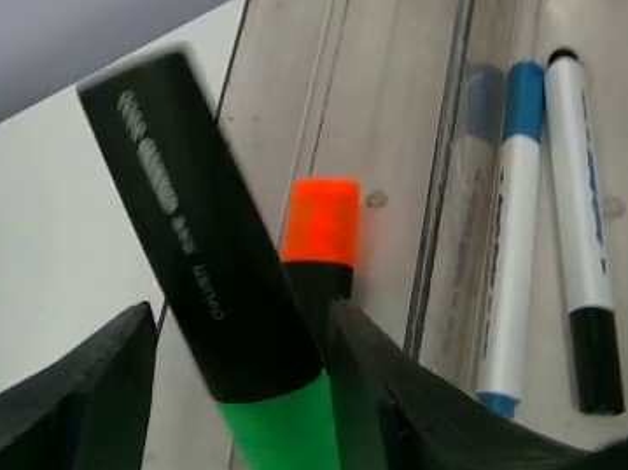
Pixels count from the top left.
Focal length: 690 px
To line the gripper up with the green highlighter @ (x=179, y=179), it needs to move 11 mm left.
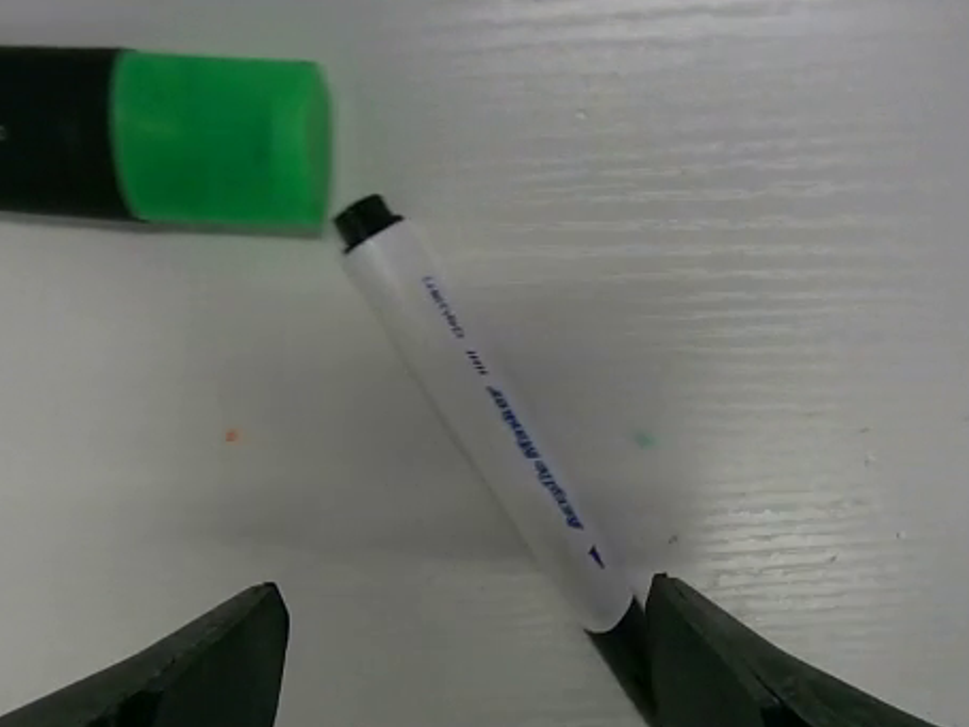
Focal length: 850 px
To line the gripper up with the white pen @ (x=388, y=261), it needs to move 13 mm left.
